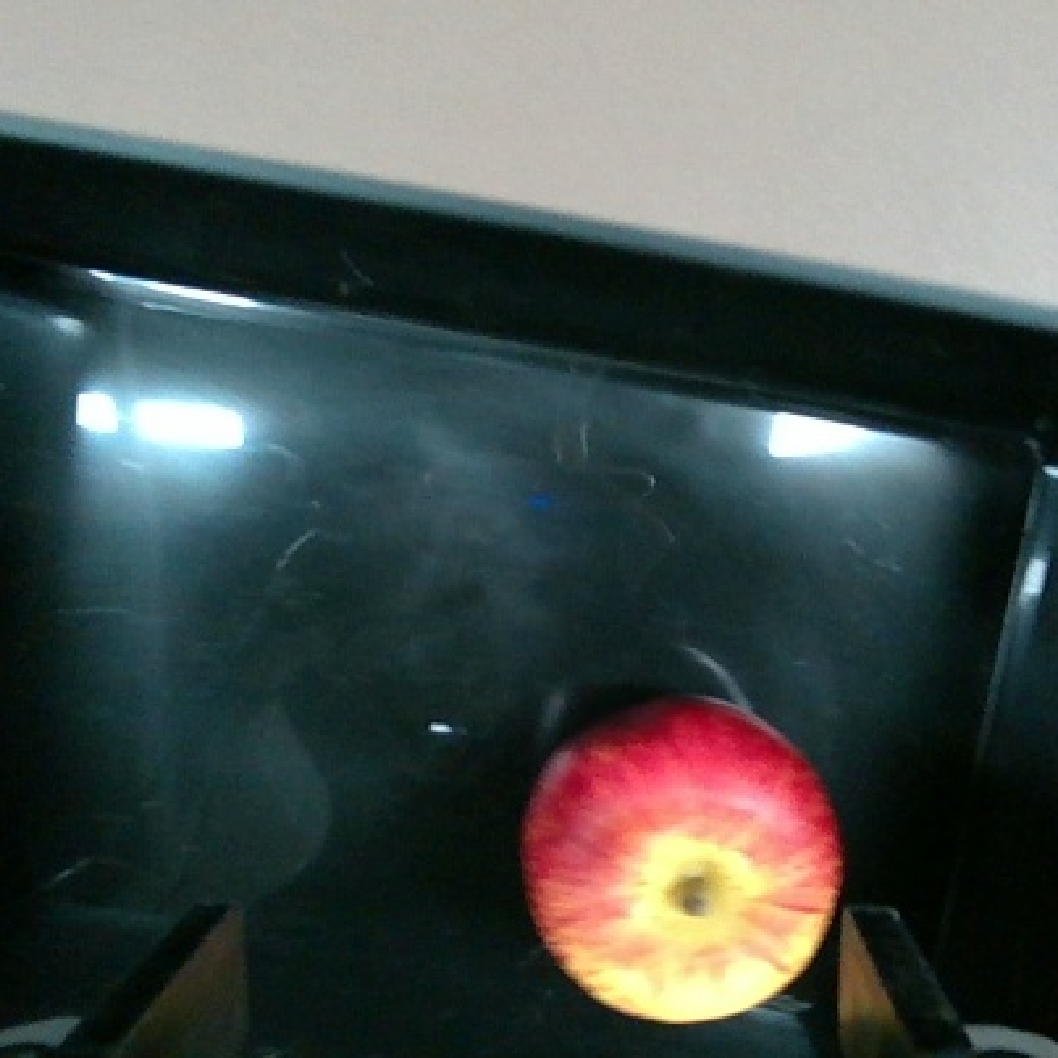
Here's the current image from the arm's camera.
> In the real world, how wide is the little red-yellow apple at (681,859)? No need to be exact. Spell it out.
Seven centimetres.
